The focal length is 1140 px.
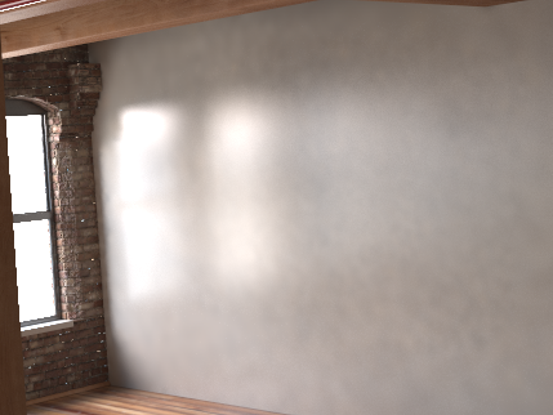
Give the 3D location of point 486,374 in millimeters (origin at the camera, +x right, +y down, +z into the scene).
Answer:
(1455, 1160, 8390)

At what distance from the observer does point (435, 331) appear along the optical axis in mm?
8637

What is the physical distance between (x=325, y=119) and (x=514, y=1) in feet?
6.07

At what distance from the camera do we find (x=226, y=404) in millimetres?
10137

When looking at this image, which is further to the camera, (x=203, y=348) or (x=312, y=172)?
(x=203, y=348)

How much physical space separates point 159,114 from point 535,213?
3.76 m

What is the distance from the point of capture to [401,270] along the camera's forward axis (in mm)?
8776

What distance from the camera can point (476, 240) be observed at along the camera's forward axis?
8.33m

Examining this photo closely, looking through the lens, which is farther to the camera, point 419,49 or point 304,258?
point 304,258

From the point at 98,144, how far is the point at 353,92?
3.12m

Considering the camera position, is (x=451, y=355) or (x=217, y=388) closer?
(x=451, y=355)

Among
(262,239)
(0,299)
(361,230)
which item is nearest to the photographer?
(0,299)

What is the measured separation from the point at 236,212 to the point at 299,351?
128cm

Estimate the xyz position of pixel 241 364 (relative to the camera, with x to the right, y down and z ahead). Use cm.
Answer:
(-31, 134, 997)

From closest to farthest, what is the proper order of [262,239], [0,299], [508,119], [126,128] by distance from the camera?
[0,299] < [508,119] < [262,239] < [126,128]

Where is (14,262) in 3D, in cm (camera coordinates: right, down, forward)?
(-107, 23, 461)

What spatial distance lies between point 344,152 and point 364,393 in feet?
6.13

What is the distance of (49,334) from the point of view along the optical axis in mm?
10632

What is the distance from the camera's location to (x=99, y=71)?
35.6ft

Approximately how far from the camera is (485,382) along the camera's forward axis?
8.41 metres

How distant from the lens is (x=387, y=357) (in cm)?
895

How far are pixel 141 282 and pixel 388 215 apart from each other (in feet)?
9.62

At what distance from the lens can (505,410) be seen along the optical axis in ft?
27.3
